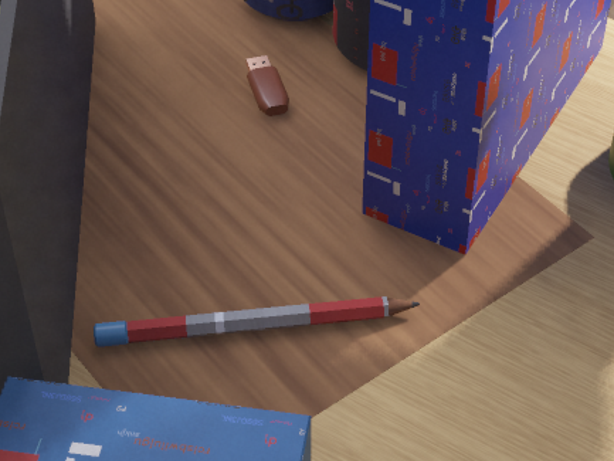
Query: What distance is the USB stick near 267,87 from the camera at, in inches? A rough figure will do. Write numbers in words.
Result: Twenty-eight inches.
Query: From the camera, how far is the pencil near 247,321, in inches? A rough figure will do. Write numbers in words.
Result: Twenty-four inches.
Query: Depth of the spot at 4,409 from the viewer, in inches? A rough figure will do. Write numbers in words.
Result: Nineteen inches.
